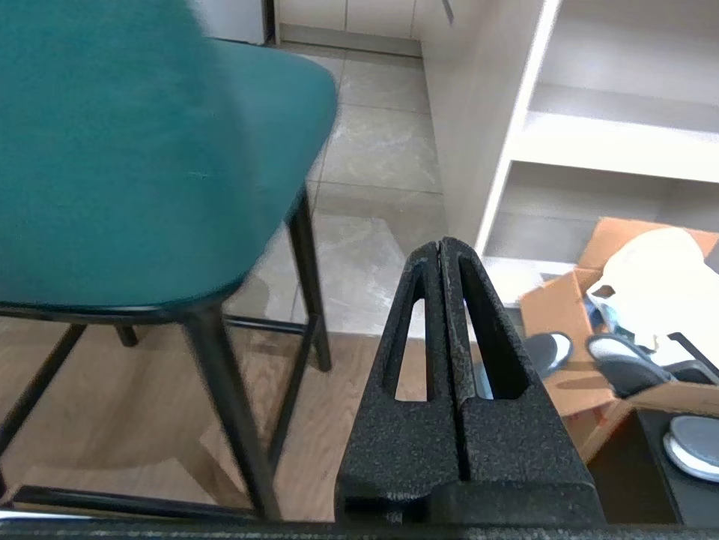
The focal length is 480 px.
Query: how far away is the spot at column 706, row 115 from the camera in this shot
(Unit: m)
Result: 0.955 metres.
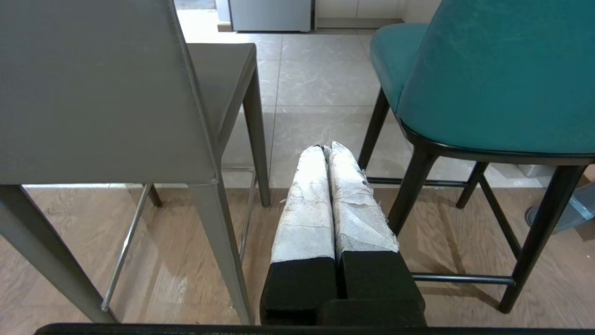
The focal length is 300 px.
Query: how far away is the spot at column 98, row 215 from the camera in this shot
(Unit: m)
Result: 1.038 metres.
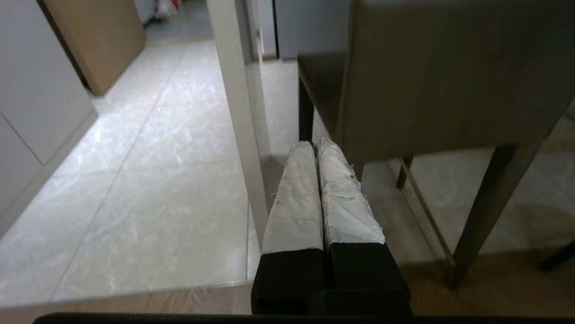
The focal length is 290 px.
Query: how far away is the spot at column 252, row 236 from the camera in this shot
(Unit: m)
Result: 1.042 metres.
